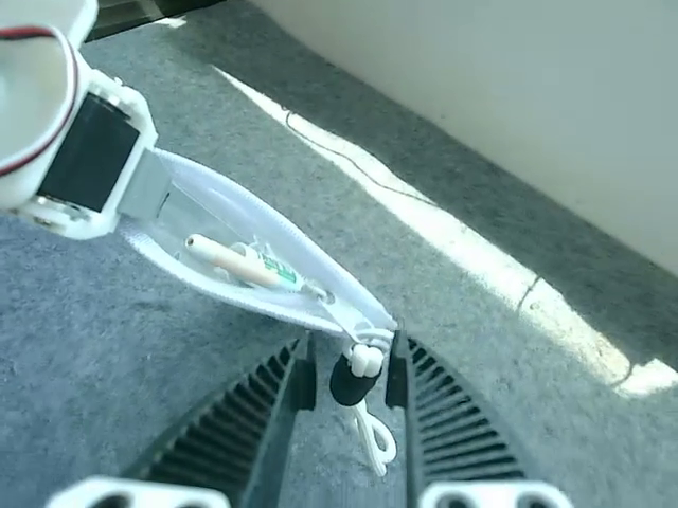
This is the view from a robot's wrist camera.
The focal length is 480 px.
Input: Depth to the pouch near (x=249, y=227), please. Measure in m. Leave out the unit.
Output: 0.195
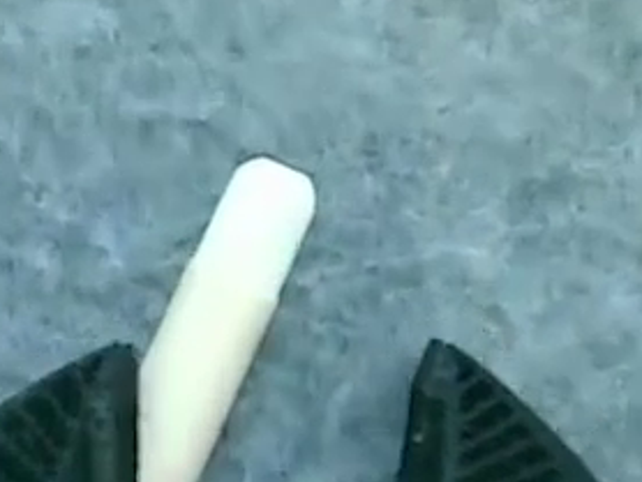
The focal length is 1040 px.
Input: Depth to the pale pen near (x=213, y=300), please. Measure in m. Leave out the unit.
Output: 0.126
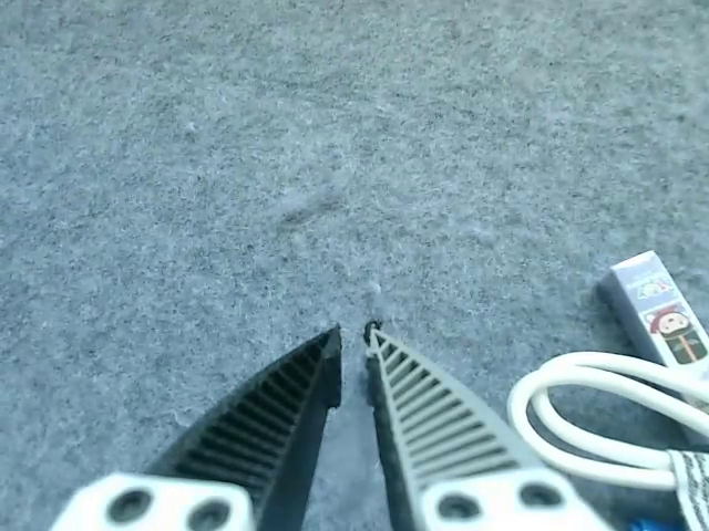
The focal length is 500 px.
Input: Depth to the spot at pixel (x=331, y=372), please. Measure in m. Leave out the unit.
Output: 0.125
